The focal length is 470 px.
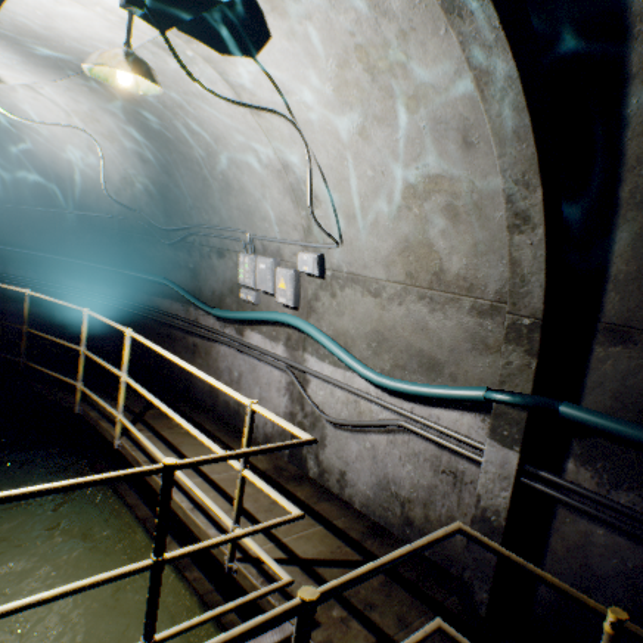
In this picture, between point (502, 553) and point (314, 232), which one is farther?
point (314, 232)

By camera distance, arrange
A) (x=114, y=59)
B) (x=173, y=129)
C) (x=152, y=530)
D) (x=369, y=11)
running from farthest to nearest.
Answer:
(x=173, y=129) → (x=152, y=530) → (x=114, y=59) → (x=369, y=11)

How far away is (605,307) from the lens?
9.08 feet

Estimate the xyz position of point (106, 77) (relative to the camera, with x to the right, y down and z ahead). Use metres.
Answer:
(-1.39, -1.61, 3.36)

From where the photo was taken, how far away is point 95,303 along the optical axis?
27.7 feet

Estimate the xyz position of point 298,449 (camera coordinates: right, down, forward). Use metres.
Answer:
(-0.23, 1.44, 5.33)

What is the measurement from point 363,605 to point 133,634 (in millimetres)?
2115

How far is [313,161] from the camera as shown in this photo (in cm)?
429

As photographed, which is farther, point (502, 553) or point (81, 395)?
point (81, 395)

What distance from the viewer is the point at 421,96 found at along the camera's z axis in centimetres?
298

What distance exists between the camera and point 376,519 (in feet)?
14.4

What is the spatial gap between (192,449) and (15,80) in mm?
4694

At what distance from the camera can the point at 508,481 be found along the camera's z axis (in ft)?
10.3

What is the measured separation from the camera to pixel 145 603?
175 inches

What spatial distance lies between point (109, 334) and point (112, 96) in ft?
13.0

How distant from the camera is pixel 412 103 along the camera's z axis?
308 centimetres

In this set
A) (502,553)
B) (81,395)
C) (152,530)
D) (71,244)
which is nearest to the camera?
(502,553)

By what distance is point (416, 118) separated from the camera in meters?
3.14

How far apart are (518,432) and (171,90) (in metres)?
4.48

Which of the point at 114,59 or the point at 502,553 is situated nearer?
the point at 502,553

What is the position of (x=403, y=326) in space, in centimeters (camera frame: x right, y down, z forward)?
(75, 5, 414)

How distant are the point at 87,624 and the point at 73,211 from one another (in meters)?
6.16

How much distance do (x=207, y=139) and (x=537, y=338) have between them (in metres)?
4.12
